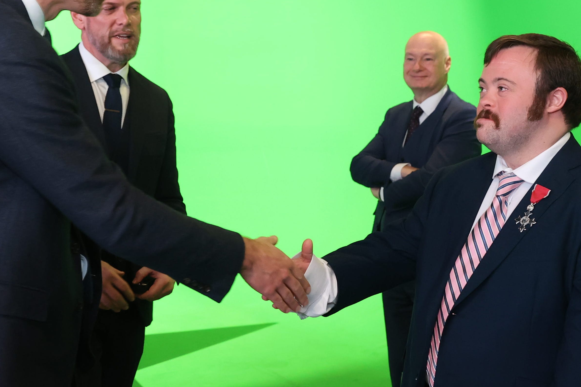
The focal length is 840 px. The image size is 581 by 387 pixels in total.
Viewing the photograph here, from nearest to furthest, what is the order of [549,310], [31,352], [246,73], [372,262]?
1. [31,352]
2. [549,310]
3. [372,262]
4. [246,73]

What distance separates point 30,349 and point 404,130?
2.98m

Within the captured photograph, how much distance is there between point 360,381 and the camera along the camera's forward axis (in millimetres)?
4977

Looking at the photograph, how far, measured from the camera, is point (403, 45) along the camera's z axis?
19.8ft

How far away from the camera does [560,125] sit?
6.74ft

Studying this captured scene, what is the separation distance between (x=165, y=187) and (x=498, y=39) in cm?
121

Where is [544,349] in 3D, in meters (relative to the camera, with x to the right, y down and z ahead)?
(0.56, 0.35, 1.86)

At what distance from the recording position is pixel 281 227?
6.99m

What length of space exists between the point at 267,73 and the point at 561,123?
5087mm

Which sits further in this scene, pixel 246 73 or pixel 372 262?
pixel 246 73

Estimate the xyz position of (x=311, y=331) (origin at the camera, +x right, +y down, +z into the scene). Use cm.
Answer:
(15, 99, 606)

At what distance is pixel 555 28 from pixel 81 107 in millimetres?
3266

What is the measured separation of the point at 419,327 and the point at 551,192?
1.50 feet

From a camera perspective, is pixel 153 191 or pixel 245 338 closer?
pixel 153 191

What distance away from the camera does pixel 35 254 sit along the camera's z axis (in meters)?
1.54

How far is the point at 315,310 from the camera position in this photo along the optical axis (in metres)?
2.22

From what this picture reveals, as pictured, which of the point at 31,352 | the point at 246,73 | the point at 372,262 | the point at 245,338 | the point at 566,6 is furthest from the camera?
the point at 246,73

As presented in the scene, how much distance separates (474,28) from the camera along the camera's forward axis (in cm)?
541

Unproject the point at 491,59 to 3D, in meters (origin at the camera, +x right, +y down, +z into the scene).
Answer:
(0.53, -0.35, 2.18)

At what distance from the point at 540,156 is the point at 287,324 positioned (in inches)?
173

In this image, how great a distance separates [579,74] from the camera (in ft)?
6.77

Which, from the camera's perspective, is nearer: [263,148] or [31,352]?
[31,352]

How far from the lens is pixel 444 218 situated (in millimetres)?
2101
